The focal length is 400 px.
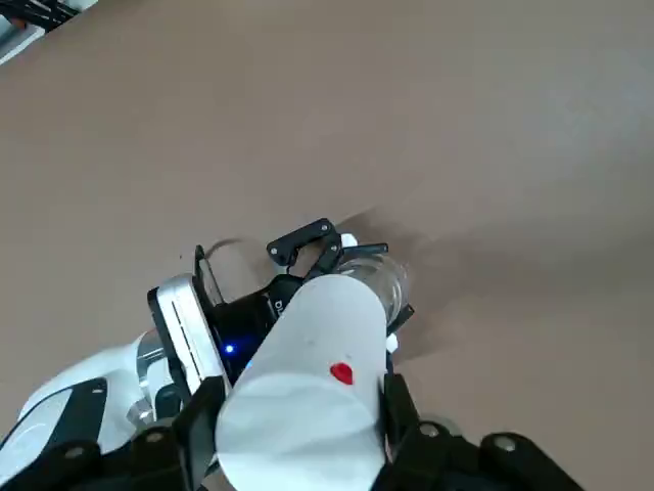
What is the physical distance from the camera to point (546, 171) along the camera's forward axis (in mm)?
341

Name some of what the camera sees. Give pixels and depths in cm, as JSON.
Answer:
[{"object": "white lid", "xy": [300, 431], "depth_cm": 12.2}]

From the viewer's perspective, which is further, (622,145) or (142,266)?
(142,266)

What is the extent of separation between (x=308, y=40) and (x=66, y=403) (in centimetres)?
37.0

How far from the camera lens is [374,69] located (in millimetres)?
369

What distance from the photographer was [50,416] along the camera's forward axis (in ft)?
0.905

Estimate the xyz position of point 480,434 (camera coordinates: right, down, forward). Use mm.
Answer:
(142, 174, 366)

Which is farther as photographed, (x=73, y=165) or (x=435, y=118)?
(x=73, y=165)

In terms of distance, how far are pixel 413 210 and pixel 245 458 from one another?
0.284m

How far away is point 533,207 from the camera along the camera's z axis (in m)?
0.344

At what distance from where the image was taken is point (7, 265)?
48.1cm

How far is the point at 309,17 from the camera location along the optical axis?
0.381 m

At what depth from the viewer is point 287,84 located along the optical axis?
0.389 m

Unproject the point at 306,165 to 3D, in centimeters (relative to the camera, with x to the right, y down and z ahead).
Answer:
(-2.2, -8.1, 38.9)

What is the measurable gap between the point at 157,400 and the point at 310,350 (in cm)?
21.6

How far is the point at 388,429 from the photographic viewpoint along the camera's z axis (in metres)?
0.124

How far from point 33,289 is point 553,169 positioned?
0.580 meters

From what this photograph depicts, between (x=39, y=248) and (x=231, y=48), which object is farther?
(x=39, y=248)
